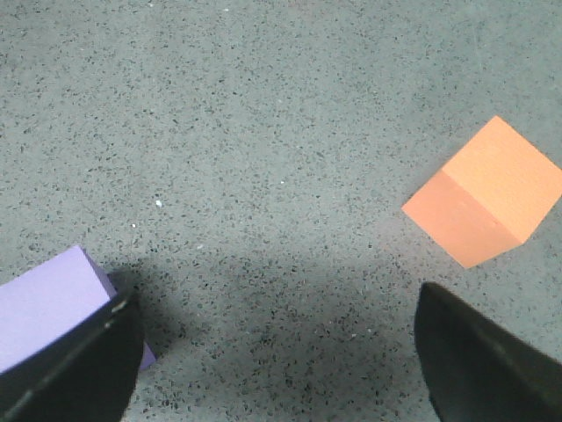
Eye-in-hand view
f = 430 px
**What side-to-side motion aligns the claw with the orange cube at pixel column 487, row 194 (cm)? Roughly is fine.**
right by 12 cm

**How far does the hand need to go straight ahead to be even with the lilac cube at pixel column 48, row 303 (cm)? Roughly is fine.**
approx. 7 cm

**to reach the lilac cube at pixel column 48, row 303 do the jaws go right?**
no

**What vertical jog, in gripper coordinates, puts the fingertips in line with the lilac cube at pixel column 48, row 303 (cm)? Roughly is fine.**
down by 4 cm

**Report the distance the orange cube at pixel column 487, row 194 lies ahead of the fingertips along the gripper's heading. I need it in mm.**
approx. 137 mm

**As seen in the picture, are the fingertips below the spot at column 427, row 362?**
no

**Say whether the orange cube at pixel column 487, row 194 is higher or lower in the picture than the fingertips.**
higher

